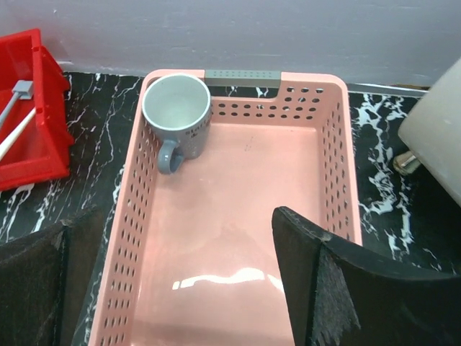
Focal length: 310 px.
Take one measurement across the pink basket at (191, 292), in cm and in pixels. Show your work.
Physical size ≈ 20.9 cm
Edges: (116, 207), (358, 213)
Size in the image = √((358 - 116)² + (213 - 207)²) = 242 px
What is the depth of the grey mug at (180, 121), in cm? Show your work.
Physical size ≈ 5.8 cm
Edges: (152, 129), (210, 113)
Size in the image = √((210 - 152)² + (129 - 113)²) = 60 px
Distance = focal length × physical size / size in the image = 310 × 5.8 / 60 = 30.0 cm
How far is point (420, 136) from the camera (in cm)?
27.0
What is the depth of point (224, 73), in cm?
32.7
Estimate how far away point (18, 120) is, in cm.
41.5
